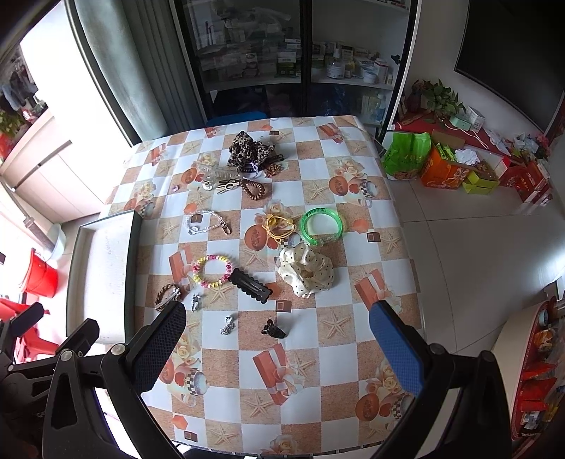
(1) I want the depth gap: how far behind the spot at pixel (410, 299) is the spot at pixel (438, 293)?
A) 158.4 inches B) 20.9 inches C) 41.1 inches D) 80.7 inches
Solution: B)
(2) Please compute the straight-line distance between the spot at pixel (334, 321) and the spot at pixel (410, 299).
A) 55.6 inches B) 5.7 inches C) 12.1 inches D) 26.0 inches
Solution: B)
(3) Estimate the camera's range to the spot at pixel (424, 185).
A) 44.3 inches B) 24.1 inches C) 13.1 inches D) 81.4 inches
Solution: A)
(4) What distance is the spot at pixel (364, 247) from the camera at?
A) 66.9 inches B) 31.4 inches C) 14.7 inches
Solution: C)
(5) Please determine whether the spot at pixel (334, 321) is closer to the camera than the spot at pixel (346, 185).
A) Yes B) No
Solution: A)
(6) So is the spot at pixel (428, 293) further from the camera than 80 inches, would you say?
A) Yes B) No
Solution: B)
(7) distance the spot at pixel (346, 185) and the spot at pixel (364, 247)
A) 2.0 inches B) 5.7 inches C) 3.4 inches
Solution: B)
